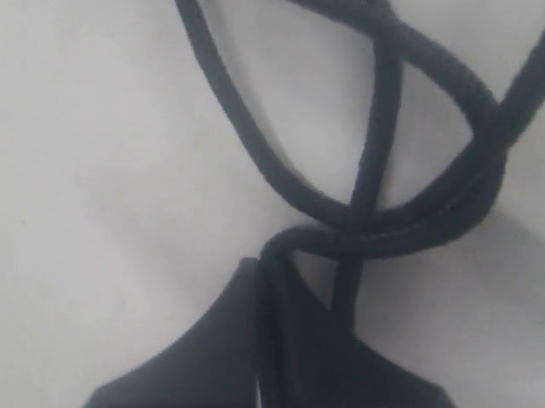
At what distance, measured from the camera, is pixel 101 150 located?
0.15 meters

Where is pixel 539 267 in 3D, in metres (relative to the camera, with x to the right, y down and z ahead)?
(0.065, 0.020, 0.103)

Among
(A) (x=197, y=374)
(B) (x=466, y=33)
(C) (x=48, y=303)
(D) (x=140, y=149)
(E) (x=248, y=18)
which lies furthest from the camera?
(C) (x=48, y=303)

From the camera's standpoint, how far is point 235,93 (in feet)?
0.41

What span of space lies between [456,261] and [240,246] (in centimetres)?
6.3

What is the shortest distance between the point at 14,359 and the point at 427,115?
18.9cm

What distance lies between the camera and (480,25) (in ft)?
0.33

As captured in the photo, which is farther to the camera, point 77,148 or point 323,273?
point 77,148

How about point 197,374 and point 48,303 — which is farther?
point 48,303

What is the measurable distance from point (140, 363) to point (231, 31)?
4.74 inches

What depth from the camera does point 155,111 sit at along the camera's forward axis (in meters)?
0.14

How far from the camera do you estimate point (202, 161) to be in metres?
0.14

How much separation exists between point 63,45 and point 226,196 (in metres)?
0.08

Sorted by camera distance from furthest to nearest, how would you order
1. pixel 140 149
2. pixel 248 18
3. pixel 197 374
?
pixel 140 149 > pixel 248 18 > pixel 197 374

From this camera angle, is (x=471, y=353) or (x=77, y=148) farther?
(x=77, y=148)

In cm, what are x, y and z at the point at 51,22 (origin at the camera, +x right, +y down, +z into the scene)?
(-8.0, -6.0, 15.5)

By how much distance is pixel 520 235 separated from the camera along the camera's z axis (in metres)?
0.10

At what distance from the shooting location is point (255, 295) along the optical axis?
9.2 centimetres

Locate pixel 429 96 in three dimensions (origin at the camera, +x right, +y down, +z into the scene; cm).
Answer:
(4.0, -2.3, 10.7)

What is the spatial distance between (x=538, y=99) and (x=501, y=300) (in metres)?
0.05

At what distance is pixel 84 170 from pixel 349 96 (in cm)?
10.1

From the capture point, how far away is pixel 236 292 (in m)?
0.09

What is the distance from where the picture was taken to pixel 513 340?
0.358 ft
